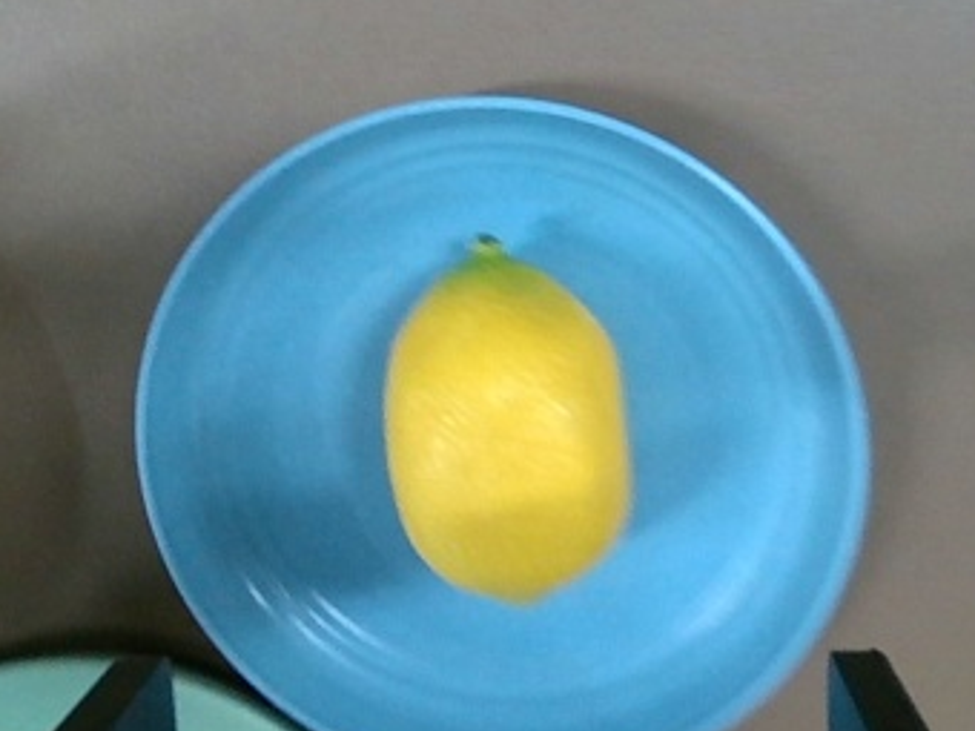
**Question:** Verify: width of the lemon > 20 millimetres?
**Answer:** yes

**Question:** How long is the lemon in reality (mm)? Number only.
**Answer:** 90

